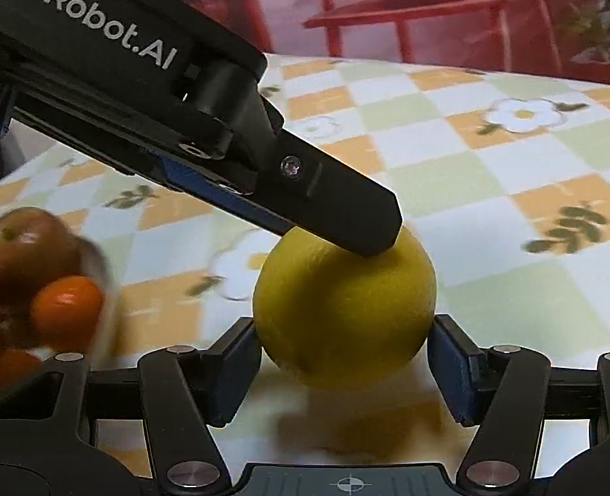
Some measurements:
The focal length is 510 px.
What is the Euclidean distance between the fruit bowl at pixel <99, 275> and pixel <329, 326>? Give it in cm. Round it.
=> Roughly 17 cm.
Any idea how far pixel <605, 289> is from the round yellow citrus fruit at pixel <344, 309>? Give it in cm. Round it.
=> Roughly 13 cm.
Give the depth of the round yellow citrus fruit at pixel <344, 309> relative to the camera. Give it in cm. Round it.
=> Roughly 12 cm.
Who's farther from the camera here, pixel <438, 351> or the fruit bowl at pixel <99, 275>?
=> The fruit bowl at pixel <99, 275>.
Give me the depth of pixel <96, 406>. Give it in cm. Round it.
=> Roughly 9 cm.
